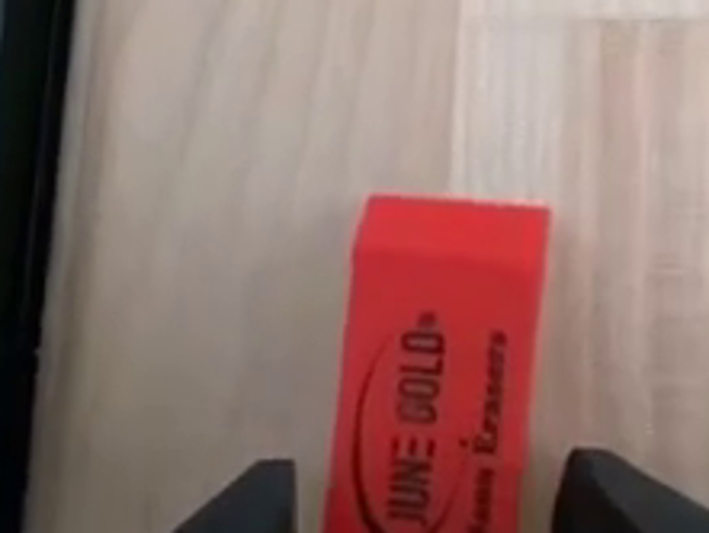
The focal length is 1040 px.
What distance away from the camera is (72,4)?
0.114 meters

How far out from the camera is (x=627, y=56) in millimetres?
99

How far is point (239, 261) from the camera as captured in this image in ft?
0.341

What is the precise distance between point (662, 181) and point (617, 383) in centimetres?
1.9

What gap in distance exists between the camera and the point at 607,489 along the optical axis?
88 millimetres

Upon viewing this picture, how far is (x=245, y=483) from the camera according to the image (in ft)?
0.329

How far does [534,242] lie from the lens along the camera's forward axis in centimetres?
9.4

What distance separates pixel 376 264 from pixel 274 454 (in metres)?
0.021

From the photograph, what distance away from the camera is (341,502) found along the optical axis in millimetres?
93

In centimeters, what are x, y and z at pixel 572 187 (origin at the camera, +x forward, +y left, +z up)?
(9.8, -2.0, 0.7)

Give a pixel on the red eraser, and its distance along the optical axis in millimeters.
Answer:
(434, 441), 92 millimeters

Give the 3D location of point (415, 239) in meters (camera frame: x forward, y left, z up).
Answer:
(0.095, -0.005, 0.002)

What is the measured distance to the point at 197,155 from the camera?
0.106 metres

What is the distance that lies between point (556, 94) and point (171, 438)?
49 mm
